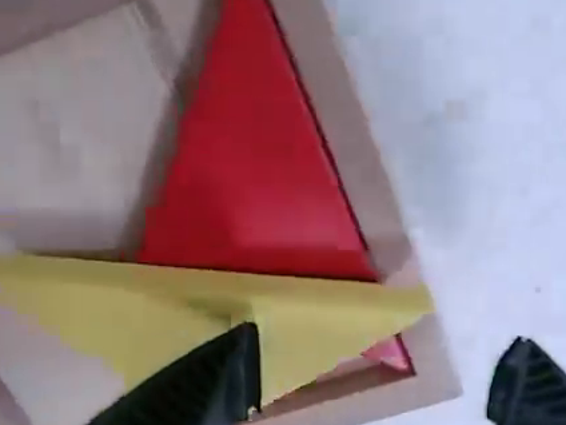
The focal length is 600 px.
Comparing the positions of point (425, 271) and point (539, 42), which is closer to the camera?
point (539, 42)

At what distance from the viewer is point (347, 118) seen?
0.13 metres

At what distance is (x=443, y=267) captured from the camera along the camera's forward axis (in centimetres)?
14.6

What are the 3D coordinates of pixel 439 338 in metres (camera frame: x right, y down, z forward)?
(0.039, 0.032, 0.148)

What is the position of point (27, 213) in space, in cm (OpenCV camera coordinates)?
(-6.0, 0.0, 14.3)

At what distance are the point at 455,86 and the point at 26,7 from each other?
87mm

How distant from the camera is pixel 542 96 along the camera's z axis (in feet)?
0.42

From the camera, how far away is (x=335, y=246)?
0.14 metres

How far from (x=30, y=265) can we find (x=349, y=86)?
0.283 feet

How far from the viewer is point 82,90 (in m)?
0.13

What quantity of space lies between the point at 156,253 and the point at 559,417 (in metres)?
0.09

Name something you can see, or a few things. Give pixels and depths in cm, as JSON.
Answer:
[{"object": "yellow triangle", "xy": [152, 310], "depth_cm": 14.6}]

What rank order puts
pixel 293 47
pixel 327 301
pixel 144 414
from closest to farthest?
pixel 144 414 → pixel 293 47 → pixel 327 301

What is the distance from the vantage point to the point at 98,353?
0.15 m

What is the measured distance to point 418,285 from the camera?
14.6 centimetres

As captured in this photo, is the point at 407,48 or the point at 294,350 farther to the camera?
the point at 294,350

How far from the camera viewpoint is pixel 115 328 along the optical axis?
0.15 m

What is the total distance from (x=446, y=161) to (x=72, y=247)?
90 mm
